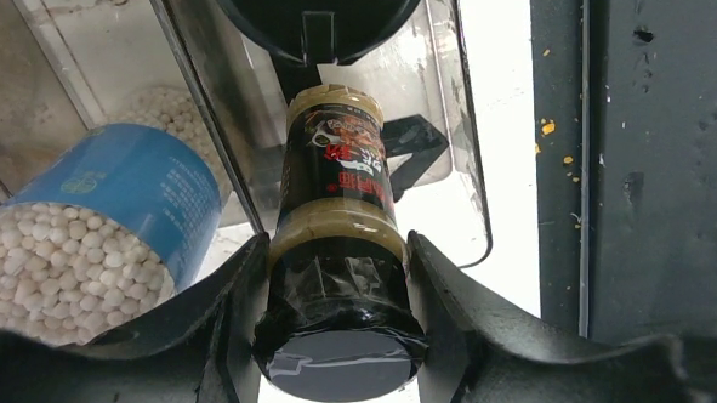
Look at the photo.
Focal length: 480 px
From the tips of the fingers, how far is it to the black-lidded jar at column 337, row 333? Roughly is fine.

Distance is 47 millimeters.

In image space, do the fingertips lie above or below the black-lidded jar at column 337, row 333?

In the picture, the fingertips are above the black-lidded jar at column 337, row 333.

